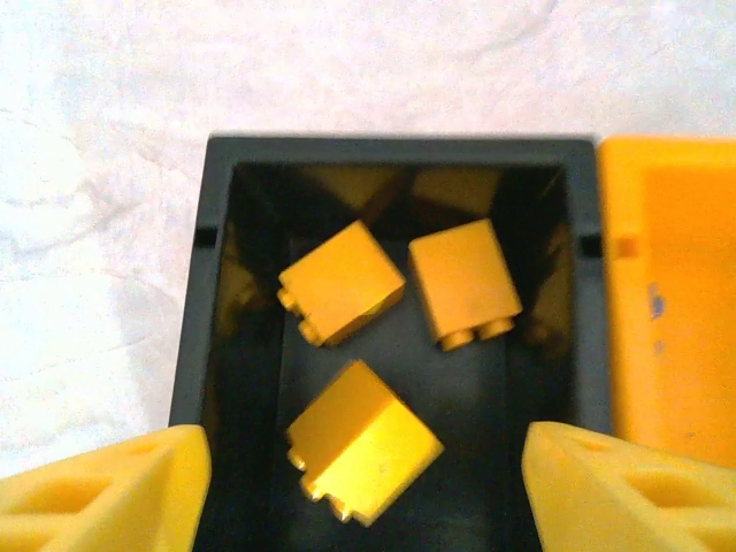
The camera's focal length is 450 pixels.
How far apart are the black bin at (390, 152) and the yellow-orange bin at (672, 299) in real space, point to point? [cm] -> Around 14.5 cm
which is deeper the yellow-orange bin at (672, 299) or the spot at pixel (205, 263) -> The yellow-orange bin at (672, 299)
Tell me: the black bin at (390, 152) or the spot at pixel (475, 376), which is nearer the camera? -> The black bin at (390, 152)
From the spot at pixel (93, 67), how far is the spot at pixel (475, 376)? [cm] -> Around 26.0 cm
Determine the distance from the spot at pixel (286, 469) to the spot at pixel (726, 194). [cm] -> Around 18.9 cm
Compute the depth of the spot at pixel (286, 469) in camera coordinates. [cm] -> Around 19.1 cm
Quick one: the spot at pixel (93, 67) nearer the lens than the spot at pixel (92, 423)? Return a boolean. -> False
